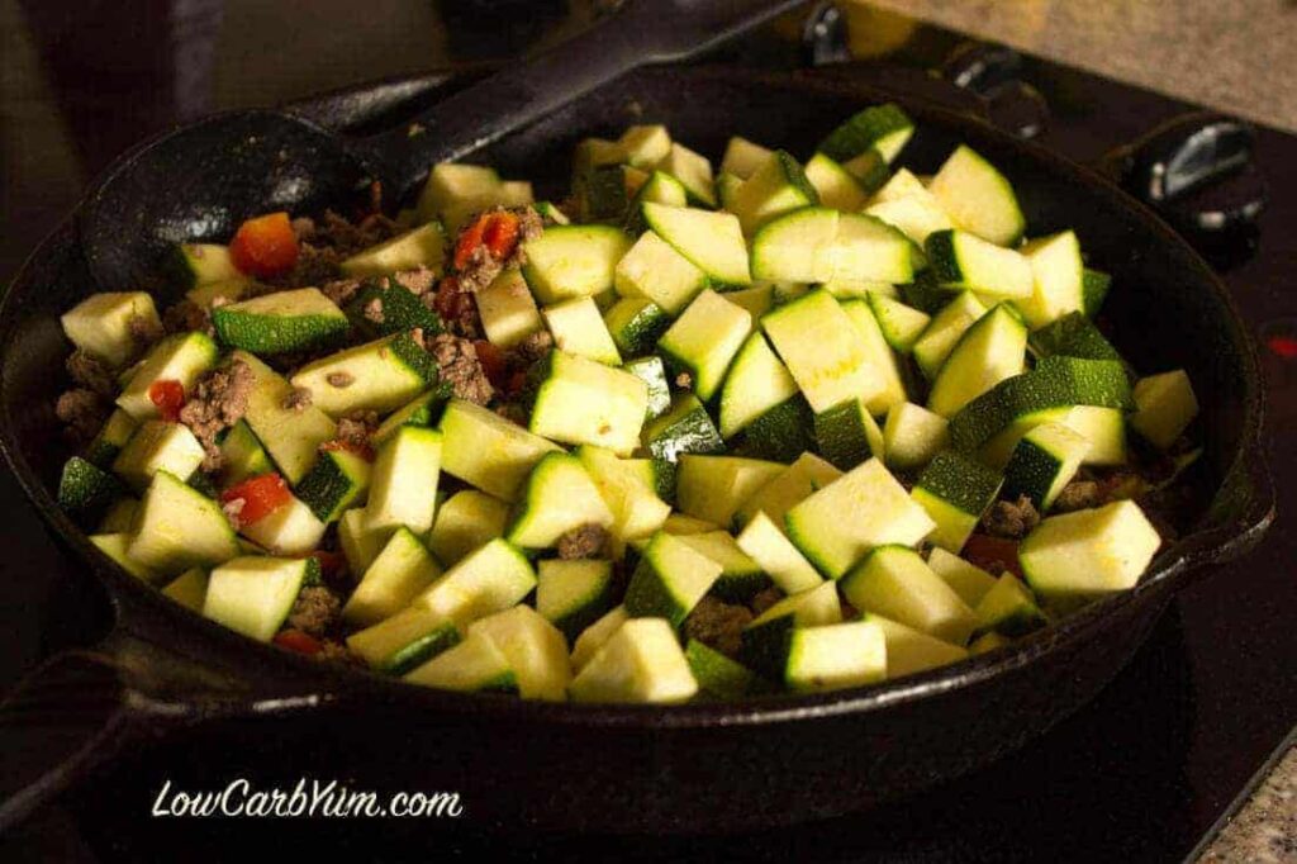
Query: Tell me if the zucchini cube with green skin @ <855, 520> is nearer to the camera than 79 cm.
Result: yes
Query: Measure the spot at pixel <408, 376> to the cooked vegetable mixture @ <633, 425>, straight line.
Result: approximately 5.4 cm
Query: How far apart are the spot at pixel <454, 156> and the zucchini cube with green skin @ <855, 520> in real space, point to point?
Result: approximately 18.9 cm
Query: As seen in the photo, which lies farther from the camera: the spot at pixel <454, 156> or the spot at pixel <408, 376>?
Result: the spot at pixel <454, 156>
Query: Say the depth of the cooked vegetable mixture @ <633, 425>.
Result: approximately 47.9 cm
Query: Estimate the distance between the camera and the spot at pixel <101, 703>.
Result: approximately 38.5 cm
